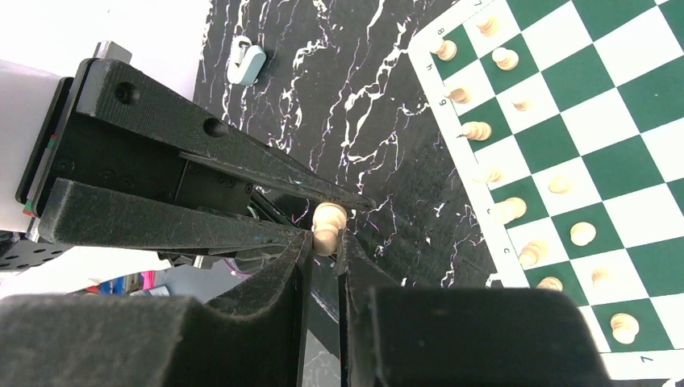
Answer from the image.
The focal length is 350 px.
[request] How much extra distance from the camera does the point at (289, 122) have compared with the point at (413, 128)?
[reply] 121 millimeters
[request] How much extra distance from the camera does the point at (307, 371) have compared with the point at (529, 127)?
[reply] 216 millimeters
[request] How much extra distance from the camera does the point at (471, 47) have compared with the point at (172, 324)?
[reply] 273 millimeters
[request] Give me the direct distance from the point at (307, 371) to the point at (529, 127).
[reply] 428 millimeters
[request] Length of the straight line joining the point at (289, 122) and the point at (172, 324)?
[reply] 458 millimeters
[request] Can you estimate how far the point at (413, 128) is from the point at (491, 181)?
[reply] 94 millimeters
[request] How far away does the point at (491, 181) sit from the point where this was shot?
[reply] 308 millimeters
